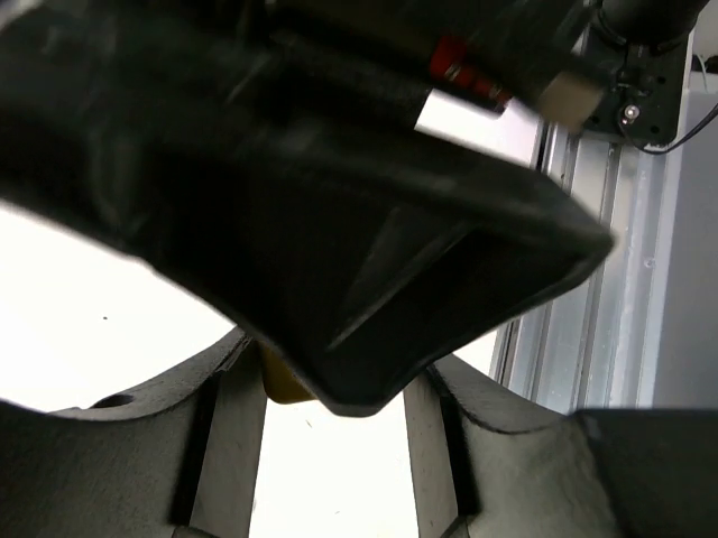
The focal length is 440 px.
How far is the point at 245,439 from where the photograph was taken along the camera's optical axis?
0.342 ft

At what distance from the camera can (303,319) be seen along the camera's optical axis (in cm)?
8.3

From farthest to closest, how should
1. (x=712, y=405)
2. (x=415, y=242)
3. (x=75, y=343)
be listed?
(x=75, y=343) > (x=712, y=405) > (x=415, y=242)

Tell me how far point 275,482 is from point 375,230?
27.1cm

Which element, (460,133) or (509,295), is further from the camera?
(460,133)

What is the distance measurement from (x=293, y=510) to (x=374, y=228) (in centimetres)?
27.5

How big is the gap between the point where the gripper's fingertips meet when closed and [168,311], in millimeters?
223

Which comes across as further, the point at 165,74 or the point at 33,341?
the point at 33,341

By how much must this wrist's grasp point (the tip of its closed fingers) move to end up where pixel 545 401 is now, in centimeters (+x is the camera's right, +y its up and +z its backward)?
(12.9, -6.7, -13.5)

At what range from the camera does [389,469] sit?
0.286 metres

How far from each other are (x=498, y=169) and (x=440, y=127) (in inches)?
11.40

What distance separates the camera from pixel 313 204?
6.7 centimetres

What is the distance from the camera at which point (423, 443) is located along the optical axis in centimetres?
9.7

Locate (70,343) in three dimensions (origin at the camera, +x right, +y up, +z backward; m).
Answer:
(-0.218, -0.054, -0.329)

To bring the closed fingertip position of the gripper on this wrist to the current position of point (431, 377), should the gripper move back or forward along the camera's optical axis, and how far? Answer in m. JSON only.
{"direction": "back", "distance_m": 0.056}

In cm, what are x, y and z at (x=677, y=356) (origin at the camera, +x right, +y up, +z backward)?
(20.7, -5.5, -28.1)

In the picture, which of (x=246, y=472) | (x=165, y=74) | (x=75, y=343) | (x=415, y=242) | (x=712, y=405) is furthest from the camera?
(x=75, y=343)

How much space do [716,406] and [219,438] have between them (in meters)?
0.318

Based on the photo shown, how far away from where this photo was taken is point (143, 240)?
0.057 metres

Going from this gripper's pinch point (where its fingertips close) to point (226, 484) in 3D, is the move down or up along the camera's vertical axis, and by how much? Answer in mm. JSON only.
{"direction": "down", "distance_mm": 26}

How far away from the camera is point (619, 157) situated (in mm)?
314

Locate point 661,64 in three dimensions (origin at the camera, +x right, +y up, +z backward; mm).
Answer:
(219, 150, -313)

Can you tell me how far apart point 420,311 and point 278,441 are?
249 millimetres

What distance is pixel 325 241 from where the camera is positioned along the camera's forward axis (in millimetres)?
72

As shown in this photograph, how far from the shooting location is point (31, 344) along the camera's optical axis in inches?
13.09
